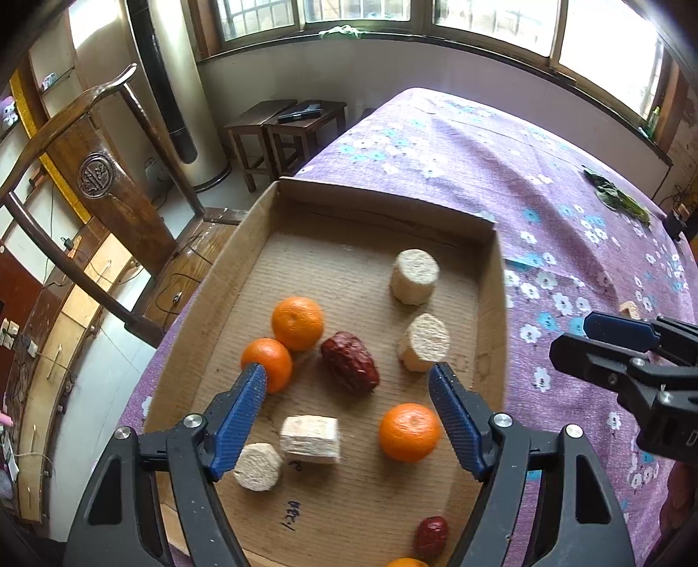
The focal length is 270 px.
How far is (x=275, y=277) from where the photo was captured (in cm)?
21.6

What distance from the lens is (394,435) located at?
132 millimetres

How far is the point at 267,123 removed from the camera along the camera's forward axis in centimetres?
103.2

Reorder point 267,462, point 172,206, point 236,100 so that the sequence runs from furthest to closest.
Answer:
point 172,206
point 236,100
point 267,462

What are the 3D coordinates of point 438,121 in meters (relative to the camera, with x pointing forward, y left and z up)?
(0.381, -0.158, 0.302)

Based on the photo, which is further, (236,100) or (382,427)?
(236,100)

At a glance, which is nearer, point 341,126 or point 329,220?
point 329,220

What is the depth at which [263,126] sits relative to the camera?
3.423 ft

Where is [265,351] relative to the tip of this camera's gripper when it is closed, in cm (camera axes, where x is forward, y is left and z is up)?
(2.1, 4.9, 0.1)

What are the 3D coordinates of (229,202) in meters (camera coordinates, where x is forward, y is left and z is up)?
(1.458, 0.730, 0.560)

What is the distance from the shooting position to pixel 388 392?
17.1 cm

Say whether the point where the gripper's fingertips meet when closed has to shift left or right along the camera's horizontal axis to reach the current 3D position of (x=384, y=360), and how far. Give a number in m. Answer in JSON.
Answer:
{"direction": "right", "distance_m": 0.025}

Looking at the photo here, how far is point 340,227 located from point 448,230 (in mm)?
99

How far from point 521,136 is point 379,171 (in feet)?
1.161

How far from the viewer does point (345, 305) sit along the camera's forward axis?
0.668 feet

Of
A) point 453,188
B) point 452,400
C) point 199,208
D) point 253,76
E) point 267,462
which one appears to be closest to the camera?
point 452,400

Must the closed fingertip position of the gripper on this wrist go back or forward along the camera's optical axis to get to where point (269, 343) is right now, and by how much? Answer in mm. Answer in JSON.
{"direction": "forward", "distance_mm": 26}

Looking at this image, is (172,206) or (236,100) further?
(172,206)

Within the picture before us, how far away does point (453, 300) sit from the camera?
207 millimetres

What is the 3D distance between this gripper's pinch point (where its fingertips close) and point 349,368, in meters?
0.027

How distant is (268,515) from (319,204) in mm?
257

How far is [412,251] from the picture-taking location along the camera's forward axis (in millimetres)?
193

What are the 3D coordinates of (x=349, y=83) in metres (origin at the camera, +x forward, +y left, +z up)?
(1.071, -0.003, 1.088)

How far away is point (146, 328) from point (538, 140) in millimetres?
970

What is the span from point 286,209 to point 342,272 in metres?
0.088

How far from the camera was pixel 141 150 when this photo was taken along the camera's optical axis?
1170 millimetres

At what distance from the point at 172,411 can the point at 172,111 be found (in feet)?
5.556
